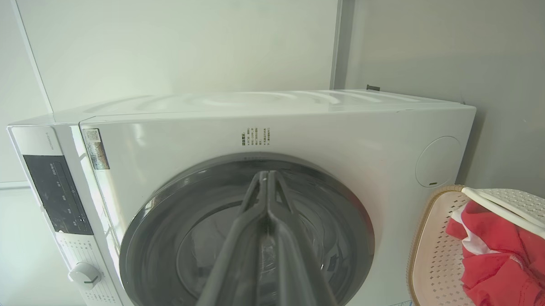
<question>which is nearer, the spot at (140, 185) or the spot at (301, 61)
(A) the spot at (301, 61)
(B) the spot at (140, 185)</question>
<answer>B</answer>
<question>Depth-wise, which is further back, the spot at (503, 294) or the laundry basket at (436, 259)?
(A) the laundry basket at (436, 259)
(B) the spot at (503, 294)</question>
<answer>A</answer>
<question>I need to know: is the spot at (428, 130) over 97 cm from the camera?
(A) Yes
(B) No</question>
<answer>B</answer>
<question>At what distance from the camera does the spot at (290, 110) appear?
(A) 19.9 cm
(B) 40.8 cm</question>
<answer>B</answer>
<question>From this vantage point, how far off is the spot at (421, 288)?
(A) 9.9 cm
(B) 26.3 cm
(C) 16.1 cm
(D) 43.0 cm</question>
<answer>D</answer>
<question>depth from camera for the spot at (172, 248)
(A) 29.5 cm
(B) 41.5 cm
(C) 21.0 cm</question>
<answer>B</answer>
